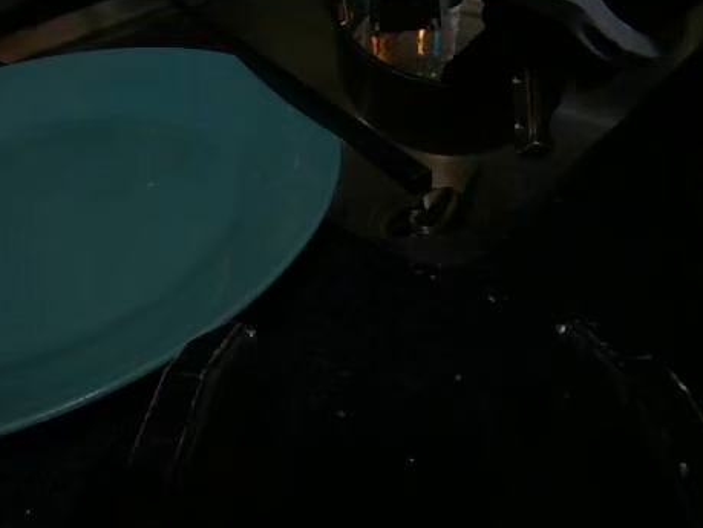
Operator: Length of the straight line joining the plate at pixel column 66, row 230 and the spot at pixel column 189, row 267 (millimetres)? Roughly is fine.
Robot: 54 mm
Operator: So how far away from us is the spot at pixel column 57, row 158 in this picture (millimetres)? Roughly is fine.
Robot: 247 mm
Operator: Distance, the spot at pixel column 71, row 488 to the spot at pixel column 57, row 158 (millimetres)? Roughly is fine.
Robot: 153 mm
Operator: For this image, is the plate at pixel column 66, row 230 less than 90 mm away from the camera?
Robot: no
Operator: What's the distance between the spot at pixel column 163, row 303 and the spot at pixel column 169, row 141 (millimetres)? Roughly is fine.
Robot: 93 mm
